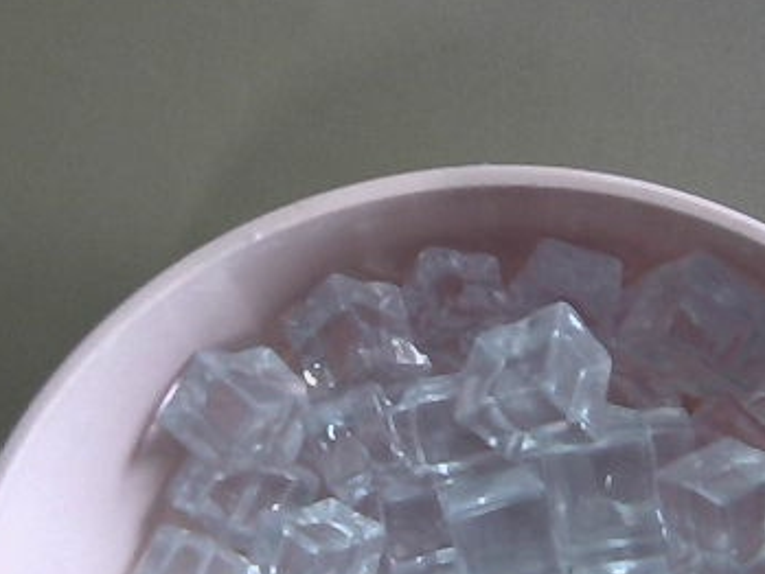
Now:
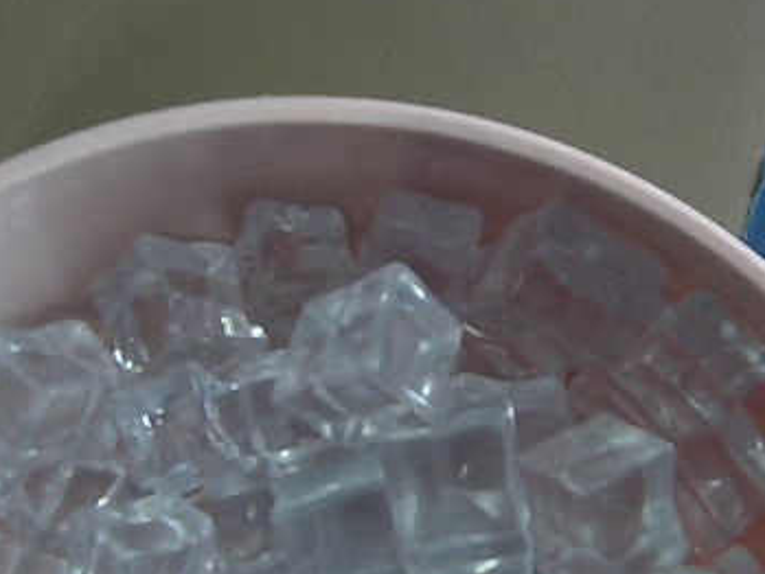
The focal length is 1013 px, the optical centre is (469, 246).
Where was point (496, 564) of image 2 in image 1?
[636, 565]
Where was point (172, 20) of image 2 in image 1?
[334, 88]
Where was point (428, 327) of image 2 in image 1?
[584, 357]
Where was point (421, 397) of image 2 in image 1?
[584, 416]
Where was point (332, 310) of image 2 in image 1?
[498, 341]
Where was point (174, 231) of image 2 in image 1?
[356, 271]
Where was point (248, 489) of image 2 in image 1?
[412, 496]
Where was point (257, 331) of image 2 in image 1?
[422, 359]
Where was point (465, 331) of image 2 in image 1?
[612, 362]
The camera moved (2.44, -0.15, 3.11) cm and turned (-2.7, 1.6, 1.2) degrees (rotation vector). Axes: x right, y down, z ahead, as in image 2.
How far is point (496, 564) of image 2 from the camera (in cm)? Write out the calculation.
In image 1: (636, 565)
Lens distortion: small
Without the rotation = (636, 565) rotated by (2.7, -1.6, -1.2) degrees = (611, 509)
Shift in x = 611 − 496 = 115 px
Pixels from centre = 611 − 469 = 142 px
Depth = (focal length × move right − pixels from centre × move ahead) / shift = (1013 × 2.44 − 142 × 3.11) / 115 = (2471.72 − 441.62) / 115 = 2030.1 / 115 = 17.7 cm
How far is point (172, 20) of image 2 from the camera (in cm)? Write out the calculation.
In image 1: (334, 88)
Lens distortion: small
Without the rotation = (334, 88) rotated by (2.7, -1.6, -1.2) degrees = (300, 41)
Shift in x = 300 − 172 = 128 px
Pixels from centre = 300 − 469 = -169 px
Depth = (focal length × move right − pixels from centre × move ahead) / shift = (1013 × 2.44 − (-169) × 3.11) / 128 = (2471.72 − (-525.59)) / 128 = 2997.31 / 128 = 23.4 cm
